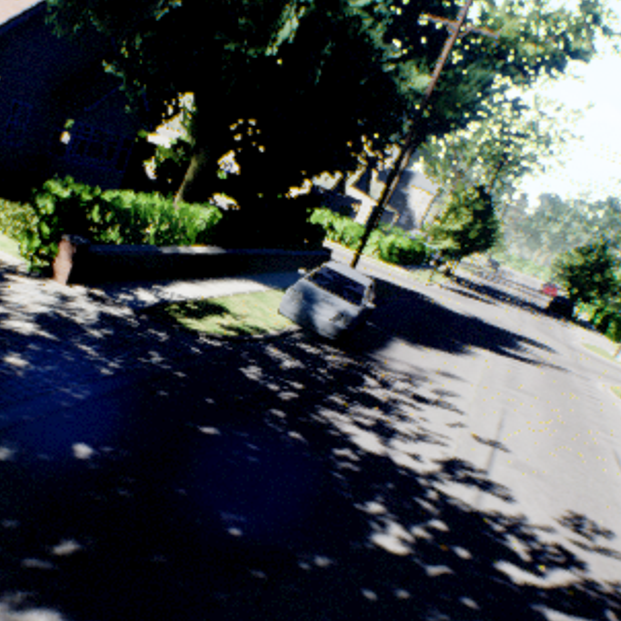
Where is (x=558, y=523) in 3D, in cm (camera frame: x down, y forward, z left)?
(343, 1128, -383)

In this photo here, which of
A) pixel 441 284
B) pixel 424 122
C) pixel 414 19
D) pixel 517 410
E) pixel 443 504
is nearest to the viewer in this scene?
pixel 443 504

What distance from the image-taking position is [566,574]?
31.0 feet

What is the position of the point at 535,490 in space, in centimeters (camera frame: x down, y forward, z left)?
(321, 1243, -384)

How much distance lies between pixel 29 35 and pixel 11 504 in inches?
830

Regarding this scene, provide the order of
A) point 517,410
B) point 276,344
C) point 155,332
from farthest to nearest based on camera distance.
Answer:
point 517,410, point 276,344, point 155,332

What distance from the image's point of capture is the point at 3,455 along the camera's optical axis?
618cm

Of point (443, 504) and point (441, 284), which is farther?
point (441, 284)

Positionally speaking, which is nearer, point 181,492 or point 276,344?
point 181,492

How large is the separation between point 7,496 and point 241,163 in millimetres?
23946

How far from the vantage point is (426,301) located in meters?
34.6

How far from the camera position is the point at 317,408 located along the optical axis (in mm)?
11747

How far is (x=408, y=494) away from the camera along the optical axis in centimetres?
975

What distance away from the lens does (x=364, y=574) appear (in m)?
7.14

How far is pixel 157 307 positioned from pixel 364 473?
19.4ft

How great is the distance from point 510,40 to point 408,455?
127ft

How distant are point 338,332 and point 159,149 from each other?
19.3 m

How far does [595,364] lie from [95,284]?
29166mm

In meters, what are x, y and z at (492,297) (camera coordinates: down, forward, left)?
(-0.90, 55.10, -13.63)

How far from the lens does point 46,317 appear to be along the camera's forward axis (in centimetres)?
1029

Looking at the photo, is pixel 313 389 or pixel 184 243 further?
pixel 184 243

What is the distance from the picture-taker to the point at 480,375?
2097 centimetres

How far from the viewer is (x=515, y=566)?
8.99 meters
